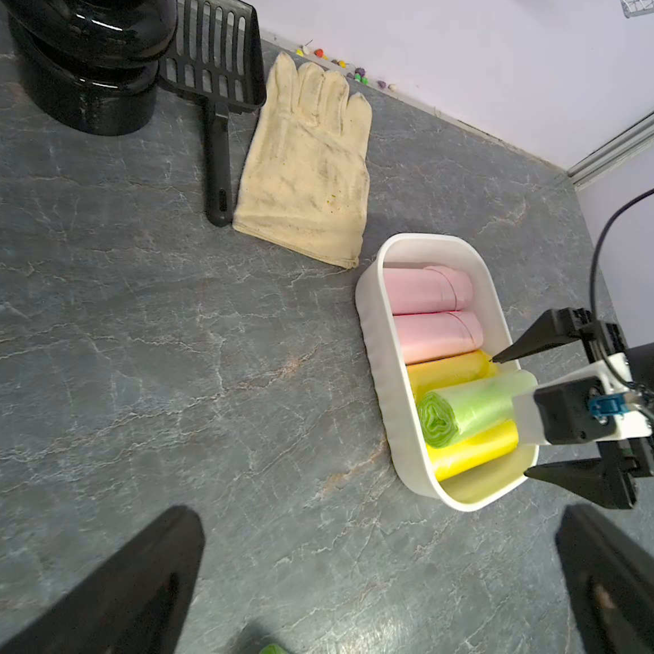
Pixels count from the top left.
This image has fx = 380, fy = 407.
Can you see if the plain white plastic storage box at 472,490 is left of the fingertips?
Answer: No
How far would my fingertips travel in a straight line to get to the green roll at 460,409?
Answer: 256 millimeters
lateral/vertical alignment correction for the stained beige cloth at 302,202
Answer: Left by 72 millimeters, up by 2 millimeters
If the hand keeps moving straight where it points, how far until the fingertips are level with the plain white plastic storage box?
Answer: 185 millimeters
Which way is the pink trash-bag roll at 442,334 from the fingertips, left or right, and how far?
Answer: Right by 73 millimeters
How far past the fingertips, in the pointing direction, is the stained beige cloth?
Answer: 340 millimeters
